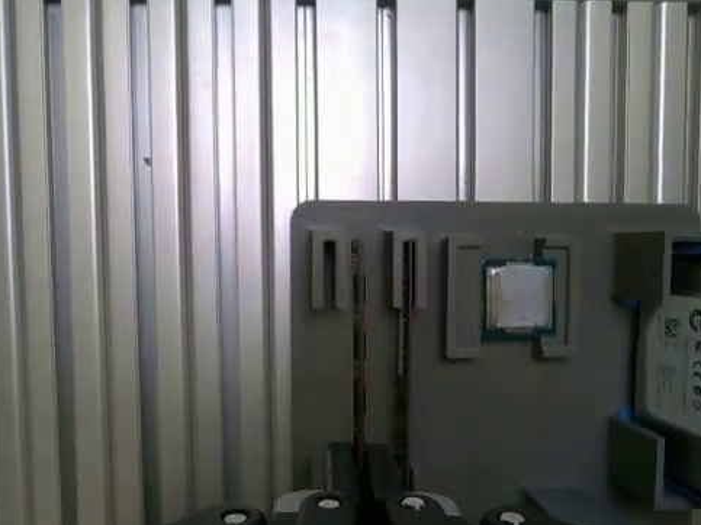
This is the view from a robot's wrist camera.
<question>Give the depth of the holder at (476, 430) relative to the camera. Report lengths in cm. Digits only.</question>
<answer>28.2</answer>
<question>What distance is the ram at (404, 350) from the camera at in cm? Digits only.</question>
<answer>27.4</answer>
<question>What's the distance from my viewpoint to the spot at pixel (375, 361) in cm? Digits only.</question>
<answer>27.5</answer>
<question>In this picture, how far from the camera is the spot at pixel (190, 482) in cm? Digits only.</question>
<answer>27.4</answer>
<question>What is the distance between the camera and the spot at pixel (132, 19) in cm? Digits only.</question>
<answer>26.8</answer>
